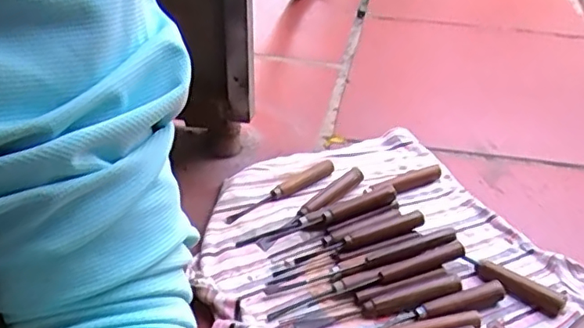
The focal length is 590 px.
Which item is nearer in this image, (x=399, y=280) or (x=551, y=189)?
(x=399, y=280)

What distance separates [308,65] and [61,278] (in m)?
1.074

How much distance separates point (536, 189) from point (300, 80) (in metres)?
0.513

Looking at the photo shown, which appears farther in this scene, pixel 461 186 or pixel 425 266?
pixel 461 186

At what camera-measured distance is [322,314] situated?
625 millimetres

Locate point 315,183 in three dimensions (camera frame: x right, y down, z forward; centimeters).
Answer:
(3.5, 2.9, 84.5)

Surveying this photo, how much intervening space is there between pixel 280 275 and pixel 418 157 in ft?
1.106

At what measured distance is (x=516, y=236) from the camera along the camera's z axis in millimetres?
745

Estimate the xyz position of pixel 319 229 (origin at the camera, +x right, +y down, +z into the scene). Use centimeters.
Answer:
(3.6, 8.5, 74.3)

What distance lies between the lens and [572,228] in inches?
32.15

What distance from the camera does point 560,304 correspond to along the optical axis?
632 mm

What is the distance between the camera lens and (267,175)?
858 millimetres

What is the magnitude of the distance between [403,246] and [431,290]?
79 mm

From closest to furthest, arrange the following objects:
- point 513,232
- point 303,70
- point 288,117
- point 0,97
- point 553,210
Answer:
point 0,97, point 513,232, point 553,210, point 288,117, point 303,70

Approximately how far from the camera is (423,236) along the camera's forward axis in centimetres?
71.8

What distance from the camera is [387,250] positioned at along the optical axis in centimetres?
70.3

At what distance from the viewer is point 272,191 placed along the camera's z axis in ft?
2.662

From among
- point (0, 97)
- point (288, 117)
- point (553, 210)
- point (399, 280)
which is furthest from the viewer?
point (288, 117)

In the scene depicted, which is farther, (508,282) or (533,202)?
(533,202)

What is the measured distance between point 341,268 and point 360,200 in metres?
0.146

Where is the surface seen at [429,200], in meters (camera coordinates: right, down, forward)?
(0.195, 0.053, 0.826)

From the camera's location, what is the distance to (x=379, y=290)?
64.4cm

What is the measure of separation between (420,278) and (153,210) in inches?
20.17
